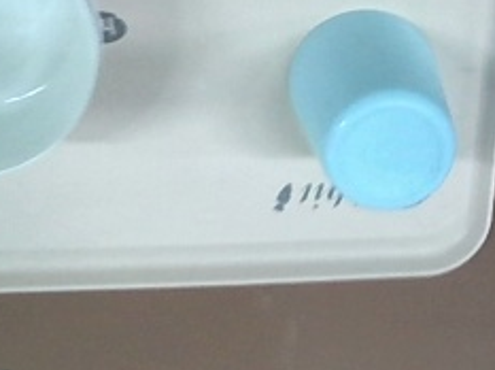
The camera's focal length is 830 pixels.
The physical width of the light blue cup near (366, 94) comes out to 0.060 m.
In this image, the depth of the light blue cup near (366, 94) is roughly 0.333 m.
